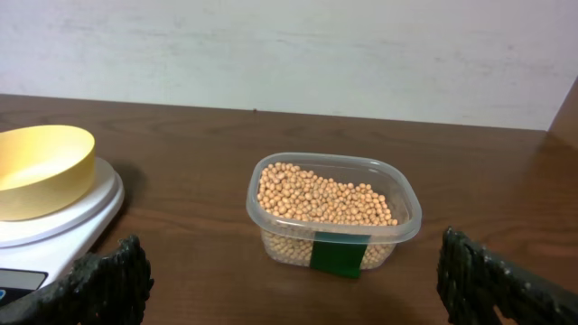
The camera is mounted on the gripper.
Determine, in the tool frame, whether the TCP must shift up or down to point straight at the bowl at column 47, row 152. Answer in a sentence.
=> To aim directly at the bowl at column 47, row 152, the end effector must shift, in its own frame, down.
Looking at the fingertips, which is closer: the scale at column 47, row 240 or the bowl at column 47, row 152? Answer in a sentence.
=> Relative to the fingertips, the closer of the scale at column 47, row 240 and the bowl at column 47, row 152 is the scale.
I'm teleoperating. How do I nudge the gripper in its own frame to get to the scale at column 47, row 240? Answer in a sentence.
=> Measured from the fingertips in the end effector's frame, the scale at column 47, row 240 lies 219 mm left, 105 mm down and 138 mm forward.
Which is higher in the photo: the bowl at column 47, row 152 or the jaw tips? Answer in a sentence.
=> The bowl at column 47, row 152 is higher in the photo.
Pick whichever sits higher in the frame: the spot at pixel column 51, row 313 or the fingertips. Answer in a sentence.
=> In the frame, the fingertips appear higher than the spot at pixel column 51, row 313.
